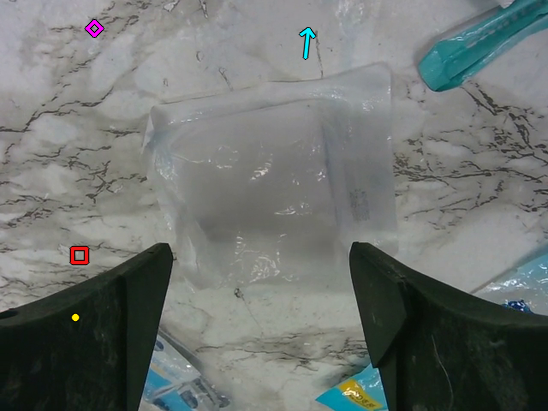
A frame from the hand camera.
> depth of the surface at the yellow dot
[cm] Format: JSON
{"value_cm": 7.6}
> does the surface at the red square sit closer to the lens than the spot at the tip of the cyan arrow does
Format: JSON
{"value": false}
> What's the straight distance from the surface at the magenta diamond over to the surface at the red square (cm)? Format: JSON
{"value_cm": 12.1}
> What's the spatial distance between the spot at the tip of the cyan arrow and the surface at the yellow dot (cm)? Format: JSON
{"value_cm": 12.1}
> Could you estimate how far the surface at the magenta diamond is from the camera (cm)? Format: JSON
{"value_cm": 13.2}
